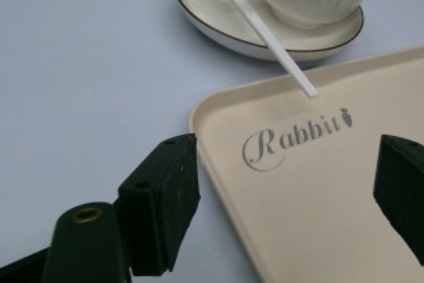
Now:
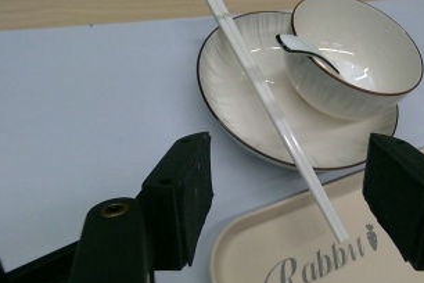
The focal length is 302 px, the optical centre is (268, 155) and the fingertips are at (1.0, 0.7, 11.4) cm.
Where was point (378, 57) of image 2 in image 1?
out of view
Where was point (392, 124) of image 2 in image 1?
[358, 24]
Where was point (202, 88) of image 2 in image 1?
[181, 0]
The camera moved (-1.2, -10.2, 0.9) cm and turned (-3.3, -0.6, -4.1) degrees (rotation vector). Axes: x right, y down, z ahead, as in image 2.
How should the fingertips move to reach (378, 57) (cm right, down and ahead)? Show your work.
In image 1: out of view, so can't triangulate
Estimated depth ≈ 27.4 cm
Right of the camera = (x - centre x) * depth / focal length = (378 - 268) * 27.4 / 302 = 10.0 cm
Down from the camera = (y - centre y) * depth / focal length = (57 - 155) * 27.4 / 302 = -8.9 cm
Offset = (right, down, depth) - fingertips = (10.0, -8.9, 27.4) - (1.0, 0.7, 11.4) = (9.0, -9.6, 16.0) cm
Between the fingers? no
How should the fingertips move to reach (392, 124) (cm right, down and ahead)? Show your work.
In image 1: (358, 24)
Lens distortion: small
Corrected for the turn = (358, 24) rotated by (3.3, 0.6, 4.1) degrees = (374, 9)
Disparity in y = 9 - 124 = -115 px
Pixels from centre = 9 - 155 = -146 px
Depth = (focal length * move down - pixels from centre * move ahead) / disparity = (302 * (-10.2) - (-146) * 0.9) / (-115) = (-3080.4 - (-131.4)) / (-115) = -2949 / (-115) = 25.6 cm
Right of the camera = (x - centre x) * depth / focal length = (392 - 268) * 25.6 / 302 = 10.5 cm
Down from the camera = (y - centre y) * depth / focal length = (124 - 155) * 25.6 / 302 = -2.6 cm
Offset = (right, down, depth) - fingertips = (10.5, -2.6, 25.6) - (1.0, 0.7, 11.4) = (9.5, -3.3, 14.2) cm
Between the fingers? no
